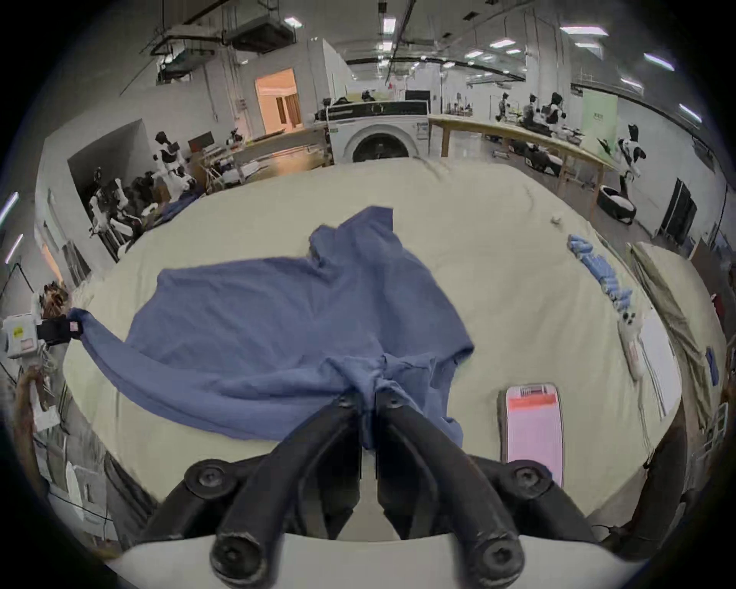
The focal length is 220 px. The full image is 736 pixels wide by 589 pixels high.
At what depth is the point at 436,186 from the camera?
55.8cm

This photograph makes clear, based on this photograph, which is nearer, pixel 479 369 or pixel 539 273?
pixel 479 369

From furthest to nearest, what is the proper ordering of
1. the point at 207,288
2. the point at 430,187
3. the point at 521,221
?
1. the point at 430,187
2. the point at 521,221
3. the point at 207,288

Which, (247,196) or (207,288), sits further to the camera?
(247,196)

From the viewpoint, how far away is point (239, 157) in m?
1.23

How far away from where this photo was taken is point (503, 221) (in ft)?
1.36

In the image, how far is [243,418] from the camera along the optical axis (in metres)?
0.18

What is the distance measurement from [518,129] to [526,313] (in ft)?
4.94

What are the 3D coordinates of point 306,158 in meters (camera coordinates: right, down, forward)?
(-0.536, -1.196, 1.635)

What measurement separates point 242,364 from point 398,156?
1.37 m

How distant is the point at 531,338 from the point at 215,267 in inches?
22.13

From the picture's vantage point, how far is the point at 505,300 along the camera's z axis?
10.85 inches

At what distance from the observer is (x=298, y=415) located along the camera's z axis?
16.9 centimetres

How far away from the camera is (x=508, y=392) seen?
18.6cm

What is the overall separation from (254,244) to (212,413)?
364mm

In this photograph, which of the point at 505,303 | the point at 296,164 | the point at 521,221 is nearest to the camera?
the point at 505,303

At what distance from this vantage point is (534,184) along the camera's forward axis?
60.0cm

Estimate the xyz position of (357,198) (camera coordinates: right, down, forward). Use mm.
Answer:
(-28, -252, 535)

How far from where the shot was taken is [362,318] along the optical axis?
0.882 feet

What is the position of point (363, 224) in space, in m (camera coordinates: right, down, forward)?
(-0.008, -0.121, 0.367)

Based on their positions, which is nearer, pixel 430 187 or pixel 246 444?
pixel 246 444

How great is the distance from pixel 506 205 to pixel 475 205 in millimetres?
99

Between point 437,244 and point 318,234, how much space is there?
21.5 cm
